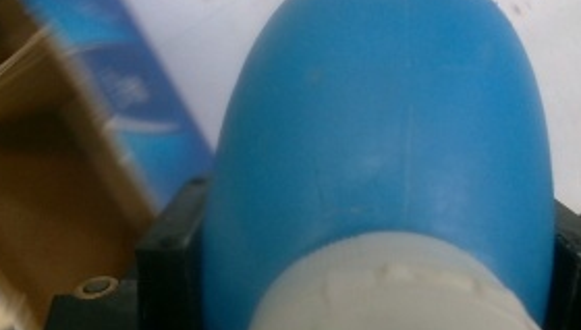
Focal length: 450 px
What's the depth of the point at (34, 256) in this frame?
255mm
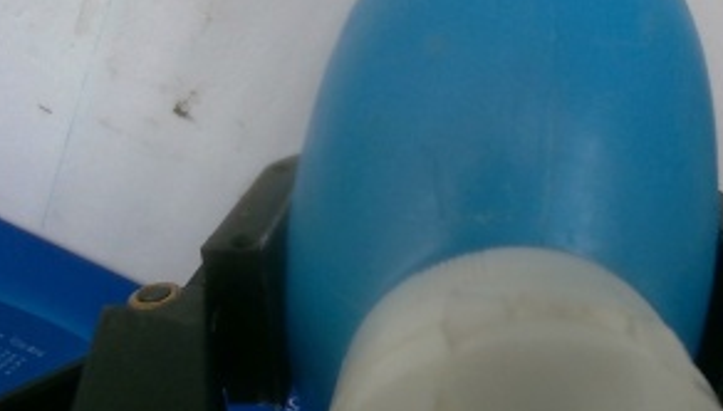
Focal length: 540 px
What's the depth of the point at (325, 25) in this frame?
210mm
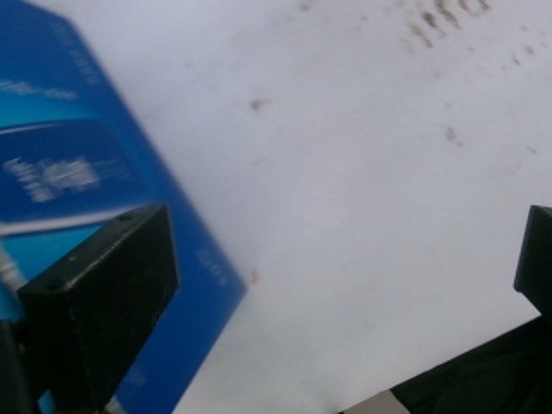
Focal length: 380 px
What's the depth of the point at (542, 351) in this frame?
417mm
